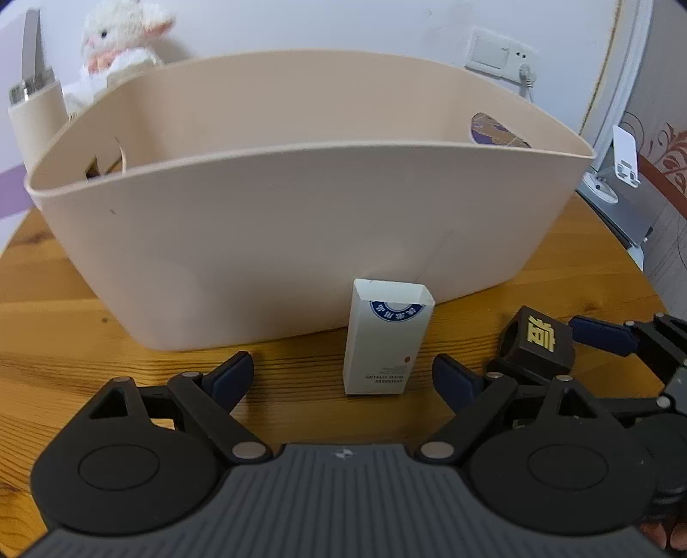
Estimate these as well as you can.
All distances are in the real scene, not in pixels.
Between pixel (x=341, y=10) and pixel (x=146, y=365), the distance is 53.8 centimeters.
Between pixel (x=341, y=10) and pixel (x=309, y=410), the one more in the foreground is pixel (x=309, y=410).
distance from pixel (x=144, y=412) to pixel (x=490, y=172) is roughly 14.2 centimeters
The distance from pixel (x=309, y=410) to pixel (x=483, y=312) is 13.3 centimeters.
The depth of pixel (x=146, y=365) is 15.6 centimeters.
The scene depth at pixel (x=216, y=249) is 10.2 centimeters.
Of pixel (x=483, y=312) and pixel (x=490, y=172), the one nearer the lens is pixel (x=490, y=172).
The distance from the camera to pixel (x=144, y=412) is 7.0 centimeters.
